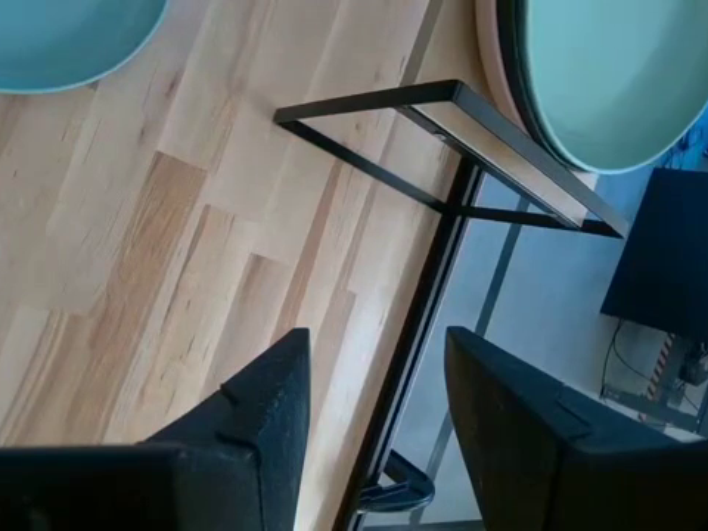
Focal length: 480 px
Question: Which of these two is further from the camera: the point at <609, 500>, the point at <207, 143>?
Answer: The point at <207, 143>

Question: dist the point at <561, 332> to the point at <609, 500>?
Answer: Approx. 246.6 centimeters

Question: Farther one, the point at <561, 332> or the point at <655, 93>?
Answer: The point at <561, 332>

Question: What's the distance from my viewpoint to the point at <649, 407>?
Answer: Approx. 260.4 centimeters

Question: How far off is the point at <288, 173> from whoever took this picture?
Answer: Approx. 37.2 centimeters

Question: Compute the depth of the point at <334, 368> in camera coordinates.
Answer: Approx. 43.8 centimeters

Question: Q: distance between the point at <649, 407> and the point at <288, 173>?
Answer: Approx. 289.0 centimeters

